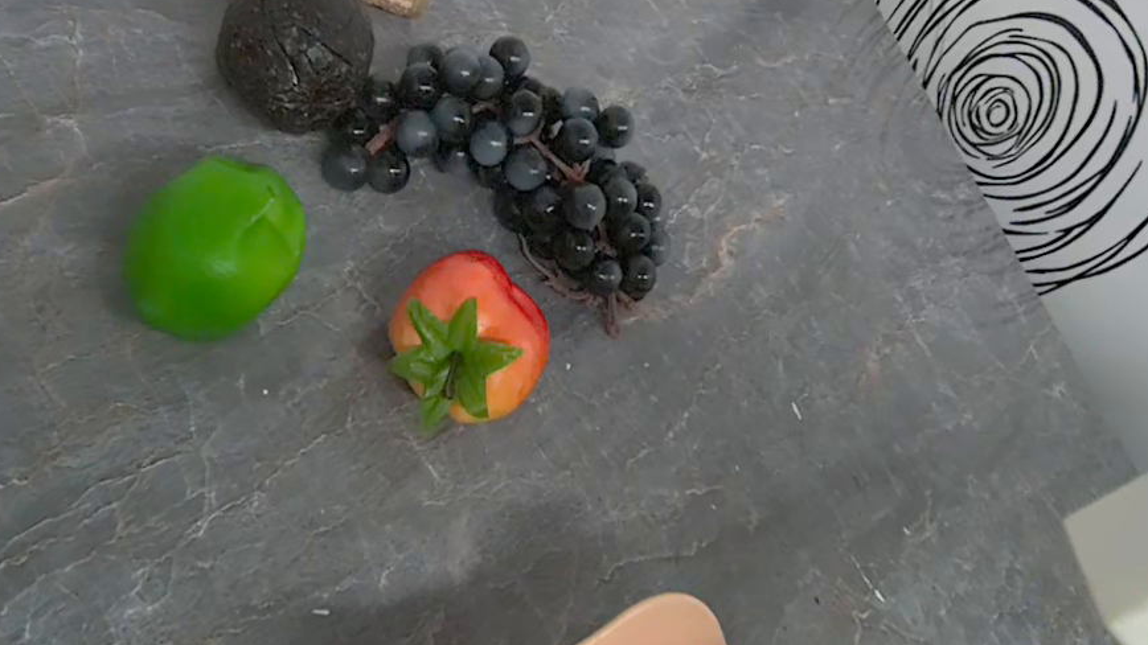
(1) Which way should I push the strawberry near (x=470, y=337) to get it closer to the dark avocado: right or left, from the camera's view?
Solution: left
(2) Hauling the strawberry near (x=470, y=337) over to the dark avocado, which side of the strawberry near (x=470, y=337) is the leading side, left or right?
Solution: left
(3) With pixel rows counted downward from the top edge, which has the smaller row number, the dark avocado or the strawberry near (x=470, y=337)?
Solution: the dark avocado
